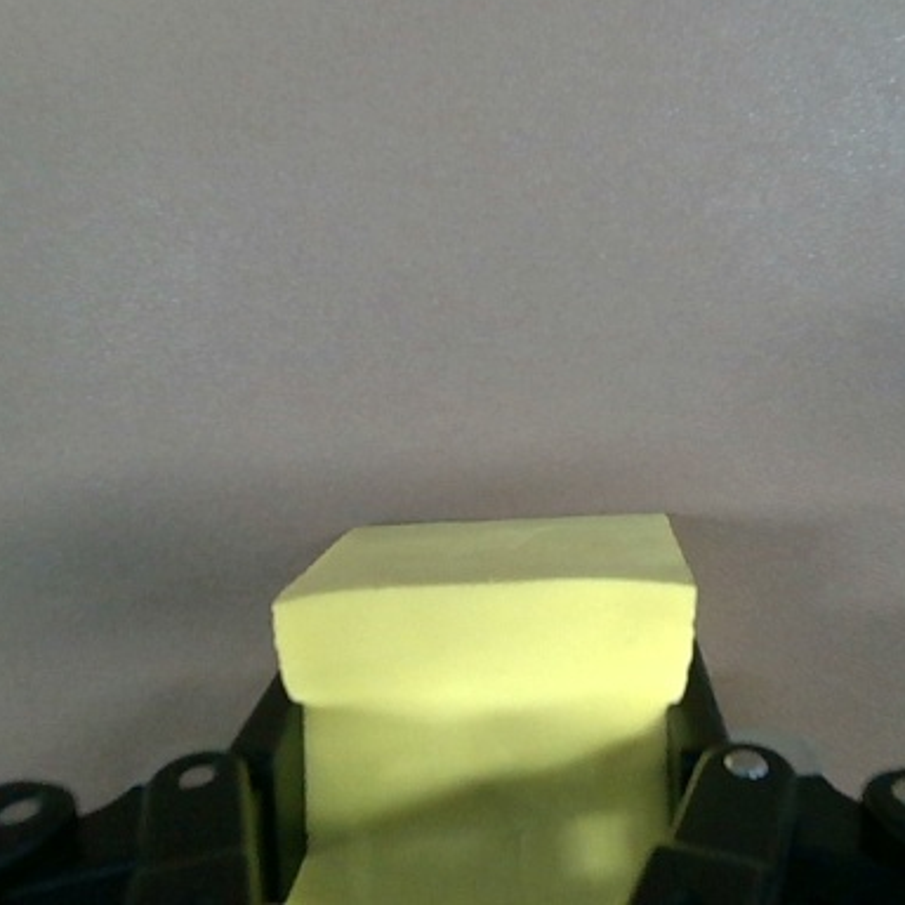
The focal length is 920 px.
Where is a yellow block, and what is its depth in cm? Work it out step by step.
Pixel: (486, 675)
Opposite edges: (307, 710), (663, 710)
Size in pixels = 663 - 307 = 356 px
Actual size ≈ 5.2 cm
Depth = focal length * actual size / size in pixels = 920 * 5.2 / 356 = 13.4 cm
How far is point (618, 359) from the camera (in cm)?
18.7
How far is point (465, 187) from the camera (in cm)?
18.8
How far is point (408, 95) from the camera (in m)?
0.188
